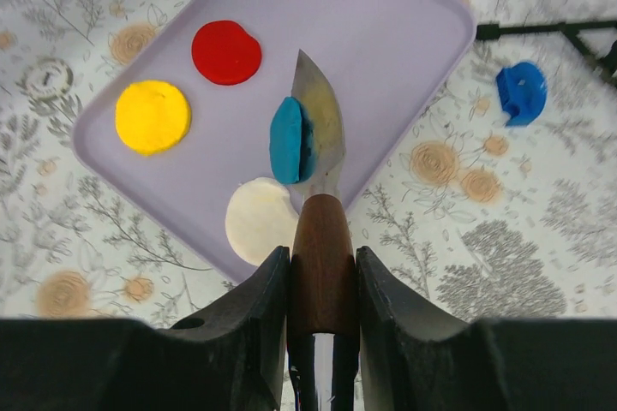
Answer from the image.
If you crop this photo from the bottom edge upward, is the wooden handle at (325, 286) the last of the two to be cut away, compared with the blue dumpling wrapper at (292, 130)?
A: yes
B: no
B

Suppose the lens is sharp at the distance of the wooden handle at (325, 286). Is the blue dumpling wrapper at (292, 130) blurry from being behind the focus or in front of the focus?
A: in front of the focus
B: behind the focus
B

